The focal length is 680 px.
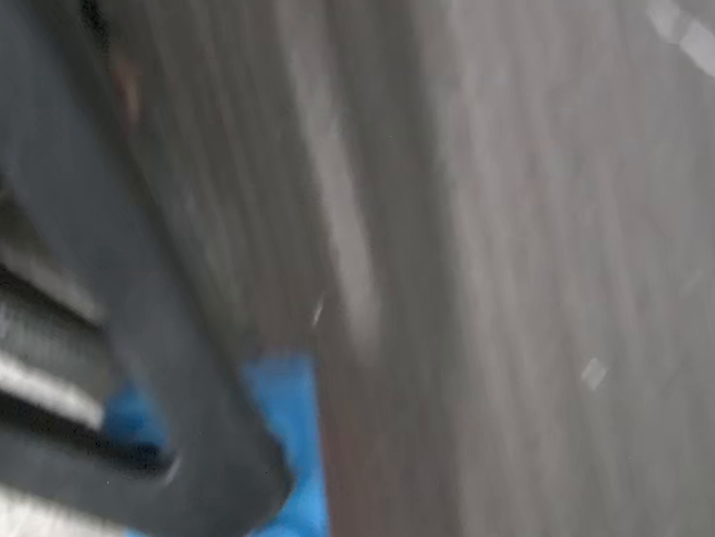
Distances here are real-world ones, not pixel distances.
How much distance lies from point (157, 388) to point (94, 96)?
0.099 ft

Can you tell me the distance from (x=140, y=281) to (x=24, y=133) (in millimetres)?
18

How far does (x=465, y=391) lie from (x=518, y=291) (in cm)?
2.1

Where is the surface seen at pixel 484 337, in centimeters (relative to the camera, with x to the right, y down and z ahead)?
(2.4, 1.4, 13.9)

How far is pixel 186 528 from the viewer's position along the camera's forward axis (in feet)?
0.276

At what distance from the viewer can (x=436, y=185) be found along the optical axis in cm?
13.9

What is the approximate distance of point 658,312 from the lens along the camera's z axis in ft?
0.460

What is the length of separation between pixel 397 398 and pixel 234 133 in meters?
0.059

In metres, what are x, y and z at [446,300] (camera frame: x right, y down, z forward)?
(0.017, 0.007, 0.139)

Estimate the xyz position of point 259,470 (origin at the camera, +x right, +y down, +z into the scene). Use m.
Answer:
(-0.013, 0.024, 0.083)

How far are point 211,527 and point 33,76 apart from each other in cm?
5.4

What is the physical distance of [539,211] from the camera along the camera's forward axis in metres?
0.140

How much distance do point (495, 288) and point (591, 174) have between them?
27 millimetres

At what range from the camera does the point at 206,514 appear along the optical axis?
84 mm

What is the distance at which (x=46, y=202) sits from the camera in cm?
6.6

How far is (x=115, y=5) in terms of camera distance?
13.7 centimetres

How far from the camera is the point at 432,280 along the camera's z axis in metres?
0.139

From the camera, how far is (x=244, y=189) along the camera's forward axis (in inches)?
5.42
